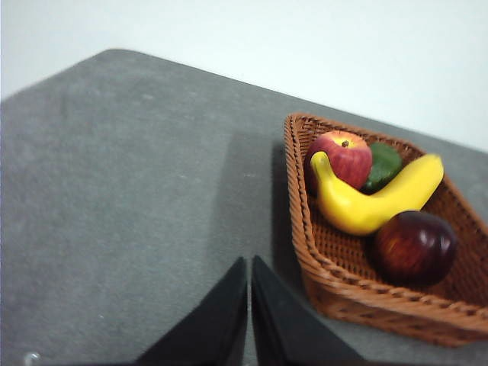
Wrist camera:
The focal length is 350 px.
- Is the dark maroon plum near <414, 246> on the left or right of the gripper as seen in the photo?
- The lateral correction needed for the dark maroon plum near <414, 246> is to the right.
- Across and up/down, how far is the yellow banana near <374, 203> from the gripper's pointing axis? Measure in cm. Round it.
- The sideways and vertical offset from the gripper's axis to the yellow banana near <374, 203> is 12cm to the right and 6cm down.
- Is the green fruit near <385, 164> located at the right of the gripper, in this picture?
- yes
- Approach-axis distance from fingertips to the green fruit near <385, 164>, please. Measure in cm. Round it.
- Moving straight along its axis, the tool tip reaches the level of the green fruit near <385, 164> after 27cm.
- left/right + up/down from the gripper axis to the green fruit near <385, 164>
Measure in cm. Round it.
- In the gripper's own frame, pointing the fingers straight at the green fruit near <385, 164> calls for a shift of 15cm to the right and 5cm down.
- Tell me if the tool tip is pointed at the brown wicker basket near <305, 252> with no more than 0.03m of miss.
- no
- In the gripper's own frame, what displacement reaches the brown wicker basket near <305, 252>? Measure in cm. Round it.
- The hand-frame displacement from the fingertips to the brown wicker basket near <305, 252> is 4cm to the right, 5cm down and 9cm forward.
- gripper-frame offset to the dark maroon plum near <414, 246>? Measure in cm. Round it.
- The hand-frame displacement from the fingertips to the dark maroon plum near <414, 246> is 13cm to the right, 7cm down and 14cm forward.
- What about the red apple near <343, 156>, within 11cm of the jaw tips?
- no
